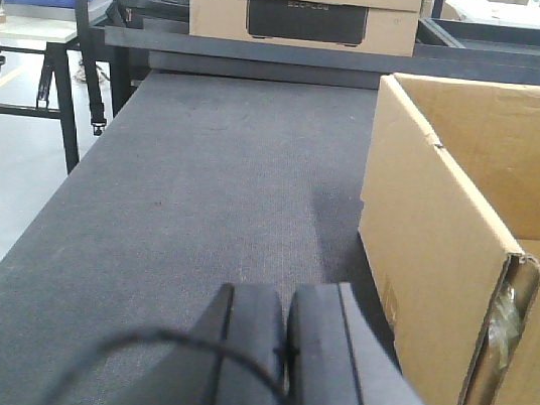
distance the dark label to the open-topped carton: 78.2 cm
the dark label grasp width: 7.5 cm
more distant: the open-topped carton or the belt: The belt
